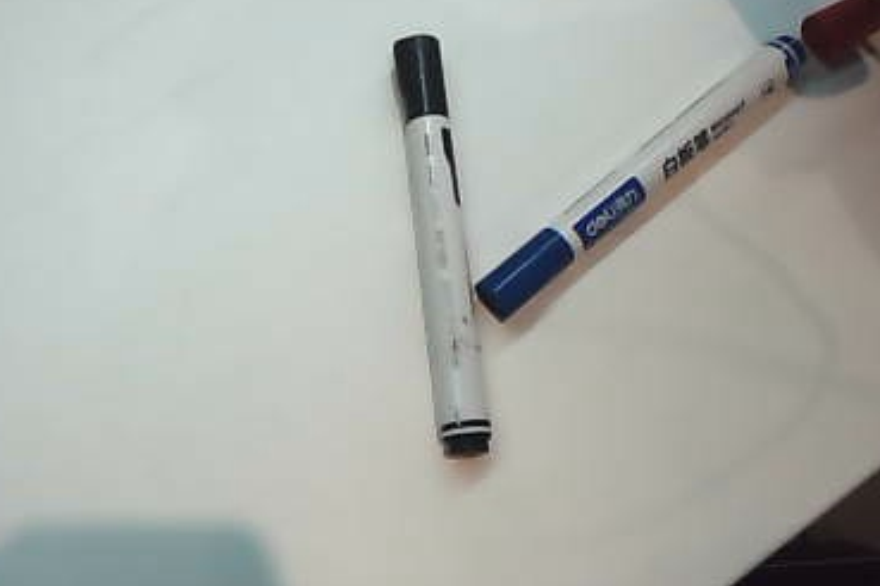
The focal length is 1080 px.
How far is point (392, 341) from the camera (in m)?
0.352
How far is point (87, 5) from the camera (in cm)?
39.3
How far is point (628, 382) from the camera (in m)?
0.349
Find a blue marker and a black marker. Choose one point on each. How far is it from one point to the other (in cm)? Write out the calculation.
Blue marker: at (633, 184), depth ≈ 35.7 cm
Black marker: at (442, 253), depth ≈ 35.1 cm
Gap across the image ≈ 6.7 cm
Depth gap = 35.7 − 35.1 = 0.6 cm
Straight-line distance = √(gap across the image² + depth gap²) = √(6.7² + 0.6²) = 6.7 cm
